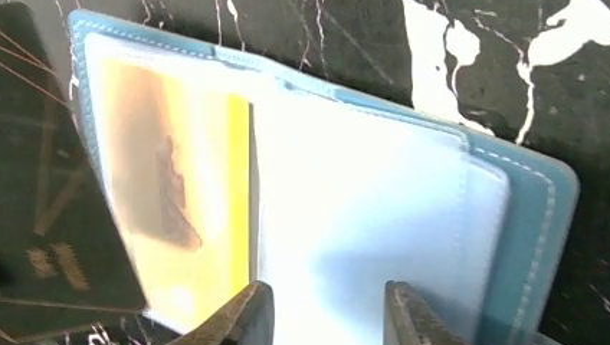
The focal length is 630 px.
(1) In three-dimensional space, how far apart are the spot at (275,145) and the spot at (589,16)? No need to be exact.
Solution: 3 inches.
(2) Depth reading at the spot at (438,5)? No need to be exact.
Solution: 5 inches.
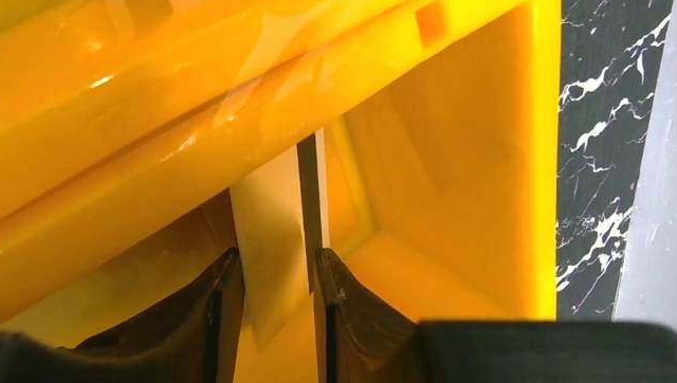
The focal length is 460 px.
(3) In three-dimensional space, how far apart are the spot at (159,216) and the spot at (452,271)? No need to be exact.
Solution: 5 inches.
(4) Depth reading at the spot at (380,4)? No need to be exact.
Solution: 3 inches.
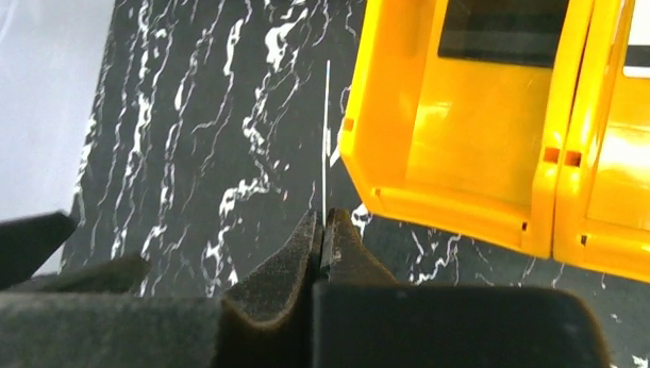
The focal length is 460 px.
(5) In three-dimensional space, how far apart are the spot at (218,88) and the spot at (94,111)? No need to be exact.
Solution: 8 inches.
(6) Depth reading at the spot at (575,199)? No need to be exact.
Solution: 8 inches.
